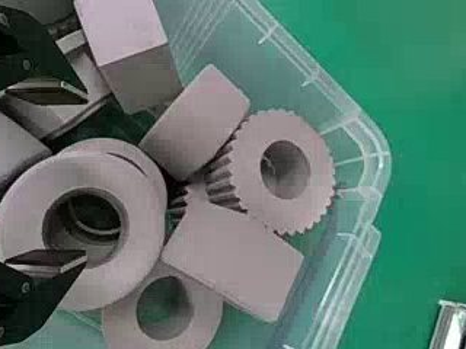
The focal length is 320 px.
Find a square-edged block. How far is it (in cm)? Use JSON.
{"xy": [224, 250], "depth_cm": 19.1}
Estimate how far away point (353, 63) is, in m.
0.472
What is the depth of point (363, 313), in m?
0.405
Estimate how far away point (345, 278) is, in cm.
22.8
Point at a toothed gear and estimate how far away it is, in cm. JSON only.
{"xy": [271, 170], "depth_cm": 31.2}
